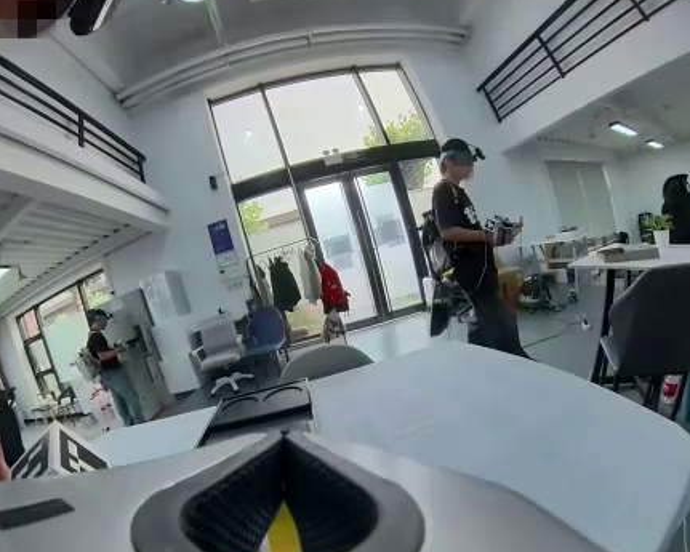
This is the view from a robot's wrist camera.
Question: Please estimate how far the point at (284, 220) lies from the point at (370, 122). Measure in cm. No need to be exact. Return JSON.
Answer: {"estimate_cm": 235}

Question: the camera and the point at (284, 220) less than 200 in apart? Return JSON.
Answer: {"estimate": true}

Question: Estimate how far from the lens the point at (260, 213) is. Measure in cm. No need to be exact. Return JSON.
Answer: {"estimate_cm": 357}

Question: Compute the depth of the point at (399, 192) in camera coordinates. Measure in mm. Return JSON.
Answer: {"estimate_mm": 4100}

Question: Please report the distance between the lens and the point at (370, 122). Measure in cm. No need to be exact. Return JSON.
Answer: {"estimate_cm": 406}

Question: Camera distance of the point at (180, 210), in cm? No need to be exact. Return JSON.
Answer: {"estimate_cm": 304}

